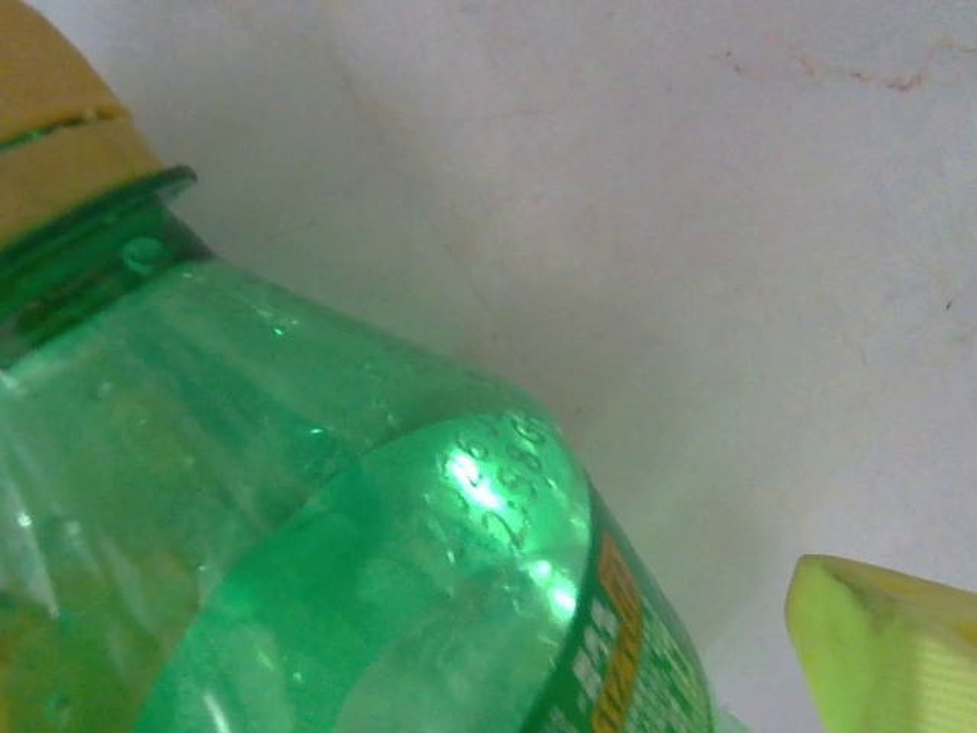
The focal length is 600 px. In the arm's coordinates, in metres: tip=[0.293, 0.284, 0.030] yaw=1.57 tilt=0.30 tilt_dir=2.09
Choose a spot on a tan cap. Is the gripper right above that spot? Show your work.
Tan cap: at (63, 168)
Spot straight below the gripper: (475, 535)
Offset right in the image ≈ -0.047 m
Offset up in the image ≈ 0.062 m
Image right, in the arm's axes = (cos(yaw), sin(yaw)) = (cos(1.57), sin(1.57)) = (0.001, 1.000)
Image up, in the arm's axes = (-sin(yaw), cos(yaw)) = (-1.000, 0.001)
Move = offset right * image right + offset up * image up = -0.047 * (0.001, 1.000) + 0.062 * (-1.000, 0.001) = (-0.062, -0.047) m
New position = tip + move = (0.293, 0.284) + (-0.062, -0.047) = (0.231, 0.237) m
Length of the move = sqrt((-0.062)^2 + (-0.047)^2) = 0.078 m
Lined up (within 0.02 m)? 0.078 >= 0.02, so no
